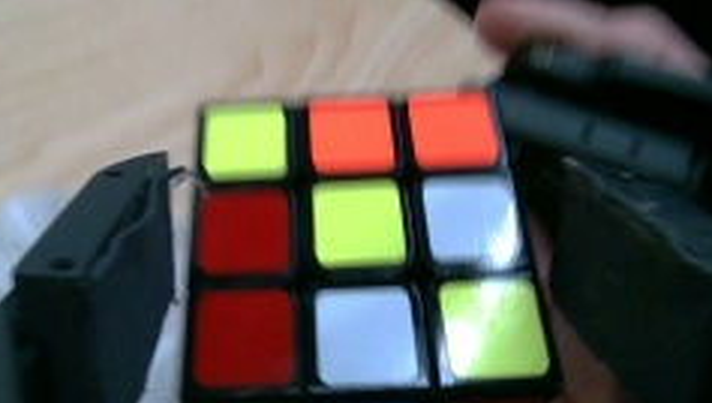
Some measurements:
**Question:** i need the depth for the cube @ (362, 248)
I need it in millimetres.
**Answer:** 108

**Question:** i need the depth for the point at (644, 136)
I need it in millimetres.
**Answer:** 142

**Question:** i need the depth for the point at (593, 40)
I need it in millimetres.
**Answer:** 157

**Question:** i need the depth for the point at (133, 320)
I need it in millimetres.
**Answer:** 79

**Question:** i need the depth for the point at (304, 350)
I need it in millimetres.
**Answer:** 100

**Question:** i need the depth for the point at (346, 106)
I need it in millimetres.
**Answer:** 124

